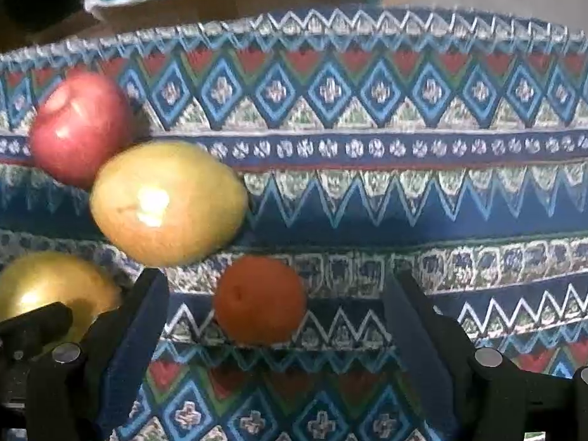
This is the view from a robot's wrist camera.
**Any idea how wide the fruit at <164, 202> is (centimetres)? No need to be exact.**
7 centimetres

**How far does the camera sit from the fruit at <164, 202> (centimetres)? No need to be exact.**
18 centimetres

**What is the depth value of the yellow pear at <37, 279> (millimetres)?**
165 millimetres

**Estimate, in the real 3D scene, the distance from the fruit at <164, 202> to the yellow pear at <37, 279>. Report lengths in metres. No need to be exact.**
0.08 metres

